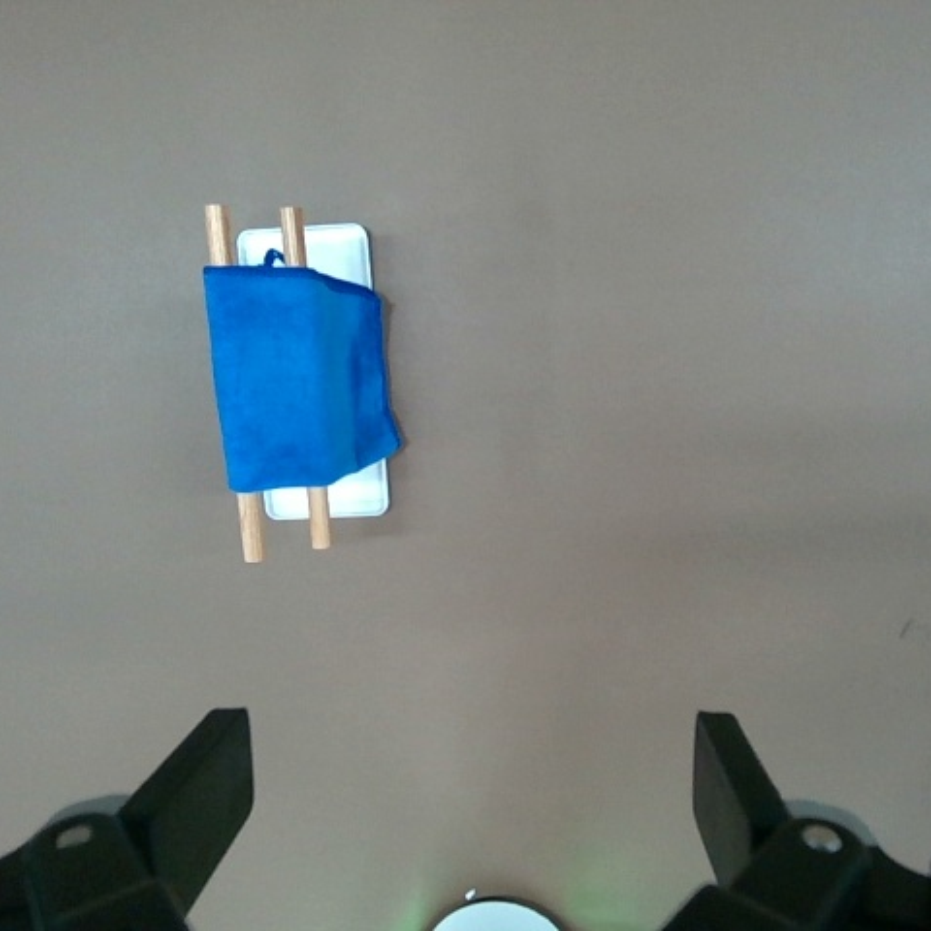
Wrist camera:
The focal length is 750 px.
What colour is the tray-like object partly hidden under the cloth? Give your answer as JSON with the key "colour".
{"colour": "white"}
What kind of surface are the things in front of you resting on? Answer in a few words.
A plain, greyish-brown flat surface
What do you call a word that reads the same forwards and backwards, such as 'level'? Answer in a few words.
A palindrome
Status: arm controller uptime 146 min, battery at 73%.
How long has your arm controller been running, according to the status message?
My arm controller has been running for 146 minutes.
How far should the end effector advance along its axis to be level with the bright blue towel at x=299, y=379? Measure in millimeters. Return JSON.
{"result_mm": 362}
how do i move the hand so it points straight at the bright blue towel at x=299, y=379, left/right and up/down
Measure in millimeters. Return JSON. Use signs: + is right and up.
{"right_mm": -142, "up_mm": 96}
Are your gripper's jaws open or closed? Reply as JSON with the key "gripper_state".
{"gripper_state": "open"}
